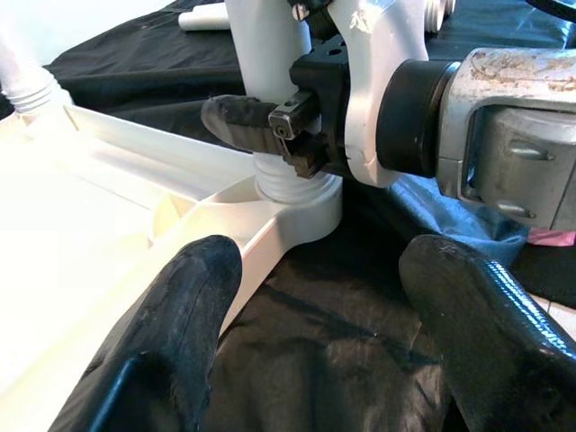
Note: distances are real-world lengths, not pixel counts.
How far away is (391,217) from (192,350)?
0.478 feet

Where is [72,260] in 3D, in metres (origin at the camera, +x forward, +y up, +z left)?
(0.206, -0.025, 0.127)

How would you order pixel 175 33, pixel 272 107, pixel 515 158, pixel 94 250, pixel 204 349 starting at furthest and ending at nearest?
1. pixel 175 33
2. pixel 94 250
3. pixel 272 107
4. pixel 515 158
5. pixel 204 349

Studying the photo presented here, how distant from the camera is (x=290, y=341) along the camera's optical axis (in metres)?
0.167

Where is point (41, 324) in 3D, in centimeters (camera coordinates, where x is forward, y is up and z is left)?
(17.4, -5.2, 12.2)

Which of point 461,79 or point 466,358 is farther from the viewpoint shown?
point 461,79

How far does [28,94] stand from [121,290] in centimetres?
26.8

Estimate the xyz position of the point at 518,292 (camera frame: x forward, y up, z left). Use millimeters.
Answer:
(65, -14, -41)

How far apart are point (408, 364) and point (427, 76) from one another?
4.61 inches

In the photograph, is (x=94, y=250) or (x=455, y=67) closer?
(x=455, y=67)

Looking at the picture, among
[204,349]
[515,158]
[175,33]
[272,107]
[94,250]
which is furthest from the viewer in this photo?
[175,33]

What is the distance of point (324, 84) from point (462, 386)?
0.108 metres

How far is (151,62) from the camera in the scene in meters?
0.423

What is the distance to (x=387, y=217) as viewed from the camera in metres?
0.192

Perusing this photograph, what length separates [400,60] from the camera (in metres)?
0.132

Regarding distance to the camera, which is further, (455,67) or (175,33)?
(175,33)

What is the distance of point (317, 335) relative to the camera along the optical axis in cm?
16.8

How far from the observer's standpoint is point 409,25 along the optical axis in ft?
0.428

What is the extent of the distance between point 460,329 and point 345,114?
9.2cm

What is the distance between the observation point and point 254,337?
0.171 m

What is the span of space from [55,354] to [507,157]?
0.611 ft

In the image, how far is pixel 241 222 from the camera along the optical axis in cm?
20.5

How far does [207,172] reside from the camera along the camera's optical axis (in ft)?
0.801
